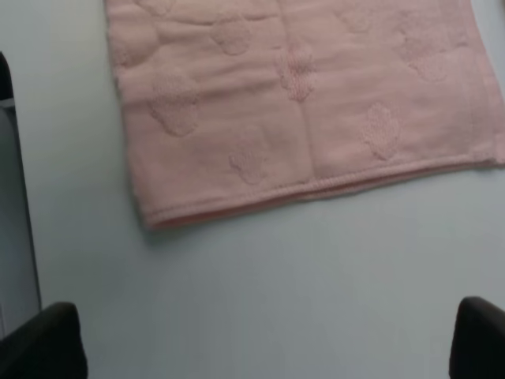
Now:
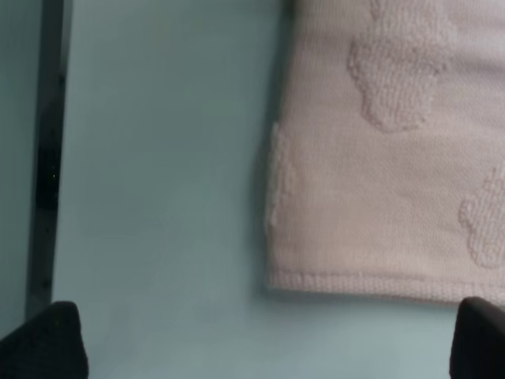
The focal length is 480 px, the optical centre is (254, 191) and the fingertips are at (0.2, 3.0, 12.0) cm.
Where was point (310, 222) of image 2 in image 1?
[153, 187]
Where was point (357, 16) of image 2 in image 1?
[146, 90]
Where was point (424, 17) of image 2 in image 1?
[177, 81]
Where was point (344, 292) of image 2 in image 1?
[181, 216]
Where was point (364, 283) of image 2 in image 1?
[190, 209]
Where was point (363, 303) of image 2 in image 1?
[203, 229]
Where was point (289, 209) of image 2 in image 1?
[141, 185]
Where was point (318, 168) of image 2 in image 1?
[150, 162]
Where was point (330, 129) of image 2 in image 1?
[152, 143]
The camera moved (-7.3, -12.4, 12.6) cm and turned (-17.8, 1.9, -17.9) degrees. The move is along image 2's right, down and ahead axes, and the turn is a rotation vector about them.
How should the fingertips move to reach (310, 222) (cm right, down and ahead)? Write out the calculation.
Same point in image 1: (153, 187)
Lens distortion: small
Without the rotation = (153, 187) rotated by (17.8, -1.9, 17.9) degrees = (160, -2)
Shift in y = -2 - 222 = -224 px
Pixels from centre = -2 - 191 = -193 px
Depth = (focal length × move down - pixels from centre × move ahead) / shift = (480 × (-12.4) - (-193) × 12.6) / (-224) = (-5952 - (-2431.8)) / (-224) = -3520.2 / (-224) = 15.7 cm
Right of the camera = (x - centre x) × depth / focal length = (310 - 254) × 15.7 / 480 = 1.8 cm
Down from the camera = (y - centre y) × depth / focal length = (222 - 191) × 15.7 / 480 = 1.0 cm
From the fingertips = (right, down, depth) - fingertips = (1.8, 1.0, 15.7) - (0.2, 3.0, 12.0) = (1.6, -2.0, 3.7) cm
Between the fingers? no
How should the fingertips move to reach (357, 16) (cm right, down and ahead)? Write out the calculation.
Same point in image 1: (146, 90)
Lens distortion: small
Without the rotation = (146, 90) rotated by (17.8, -1.9, 17.9) degrees = (180, -119)
Shift in x = 180 - 357 = -177 px
Pixels from centre = 180 - 254 = -74 px
Depth = (focal length × move right - pixels from centre × move ahead) / shift = (480 × (-7.3) - (-74) × 12.6) / (-177) = (-3504 - (-932.4)) / (-177) = -2571.6 / (-177) = 14.5 cm
Right of the camera = (x - centre x) × depth / focal length = (357 - 254) × 14.5 / 480 = 3.1 cm
Down from the camera = (y - centre y) × depth / focal length = (16 - 191) × 14.5 / 480 = -5.3 cm
From the fingertips = (right, down, depth) - fingertips = (3.1, -5.3, 14.5) - (0.2, 3.0, 12.0) = (2.9, -8.3, 2.5) cm
Between the fingers? no
